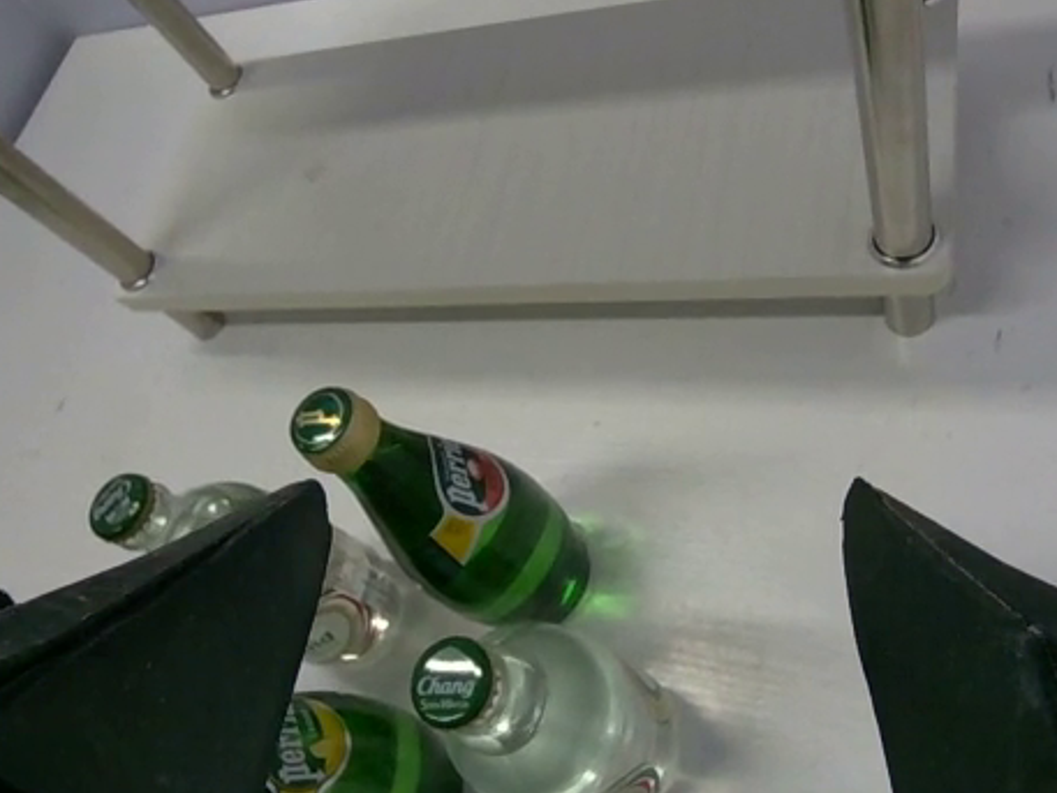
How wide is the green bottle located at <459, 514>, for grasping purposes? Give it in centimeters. 5.4 centimeters
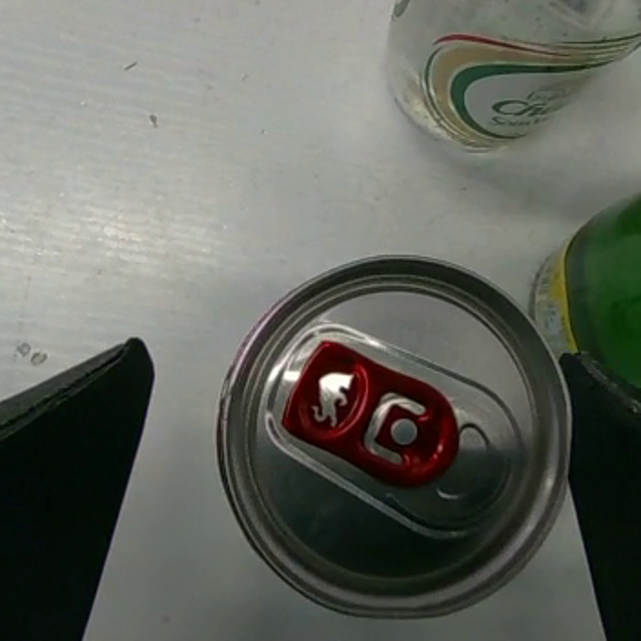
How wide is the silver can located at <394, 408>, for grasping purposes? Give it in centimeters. 5.2 centimeters
